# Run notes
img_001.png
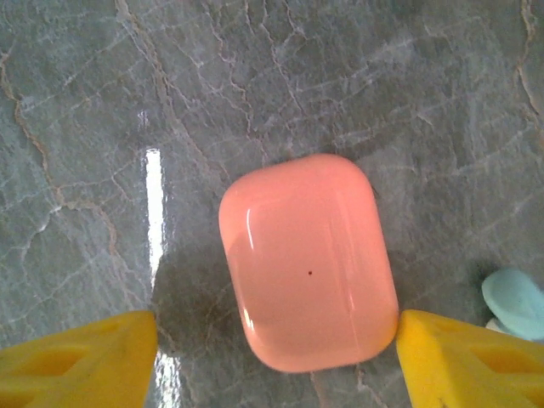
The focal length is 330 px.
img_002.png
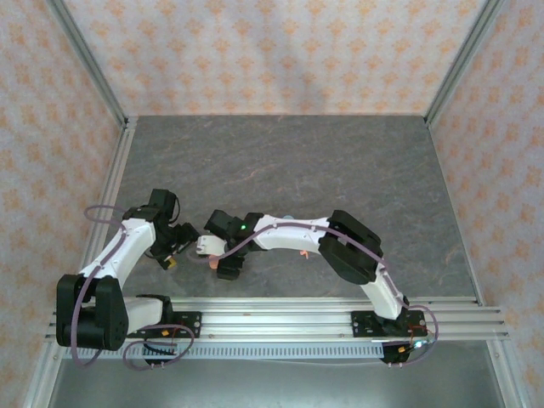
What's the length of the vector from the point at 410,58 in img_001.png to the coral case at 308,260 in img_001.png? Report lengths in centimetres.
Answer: 7.2
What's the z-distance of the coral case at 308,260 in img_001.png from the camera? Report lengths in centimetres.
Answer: 8.8
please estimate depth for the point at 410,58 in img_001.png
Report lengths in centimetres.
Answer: 10.5
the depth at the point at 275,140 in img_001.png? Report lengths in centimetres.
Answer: 10.7
